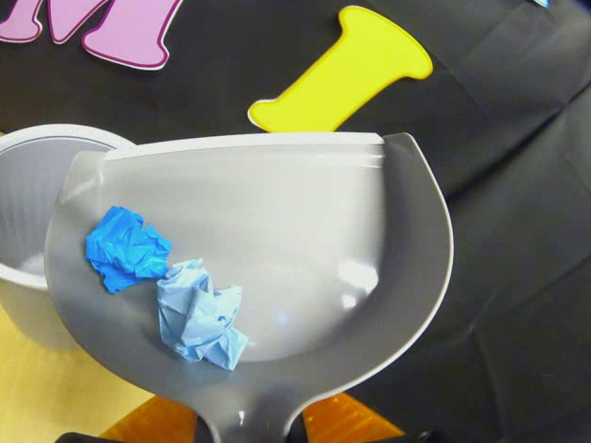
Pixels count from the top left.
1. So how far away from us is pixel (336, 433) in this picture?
78 mm.
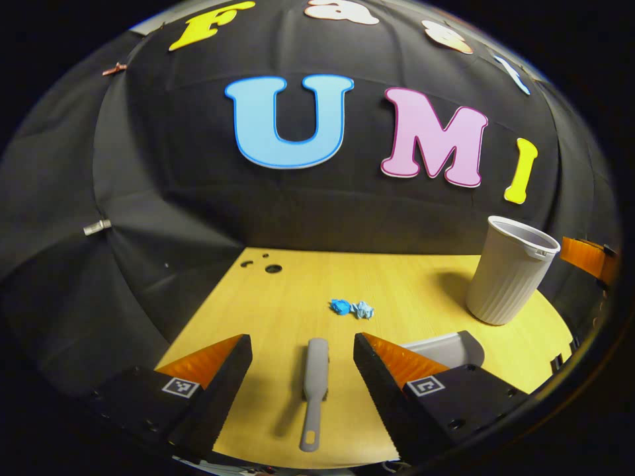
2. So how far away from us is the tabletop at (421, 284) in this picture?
574 mm.
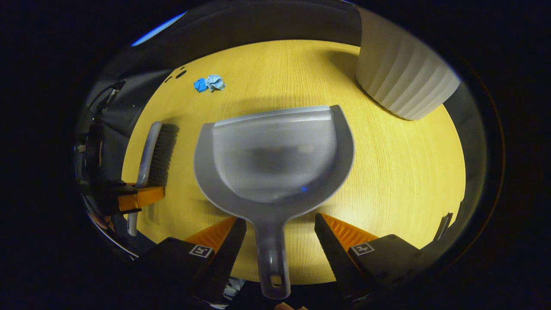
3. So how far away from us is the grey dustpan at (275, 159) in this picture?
173 mm.
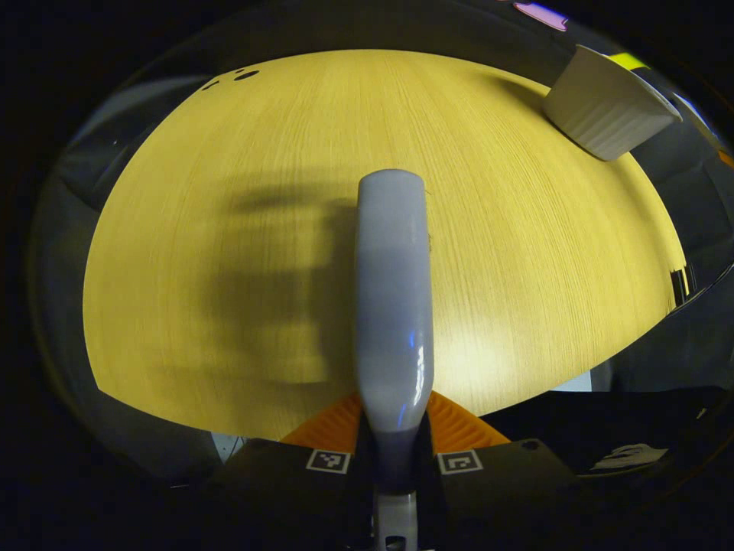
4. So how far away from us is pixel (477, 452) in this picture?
60 mm.
